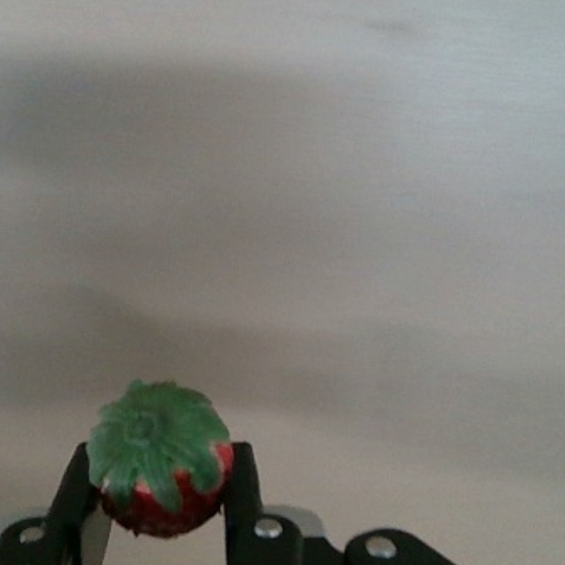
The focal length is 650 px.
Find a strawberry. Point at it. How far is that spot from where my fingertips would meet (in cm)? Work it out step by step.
Where the fingertips would meet: pixel (164, 476), depth ≈ 16.4 cm
Strawberry: pixel (160, 451), depth ≈ 13.8 cm
Forward = object depth - fingertip depth = 13.8 - 16.4 = -2.6 cm
Right of the fingertips ≈ 0.1 cm
Down from the fingertips ≈ -1.5 cm
Straight-line distance = sqrt(forward^2 + right^2 + down^2) = sqrt((-2.6)^2 + 0.1^2 + (-1.5)^2) = 3.0 cm
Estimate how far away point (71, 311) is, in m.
0.221
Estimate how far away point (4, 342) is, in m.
0.227
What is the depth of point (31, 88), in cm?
20.4
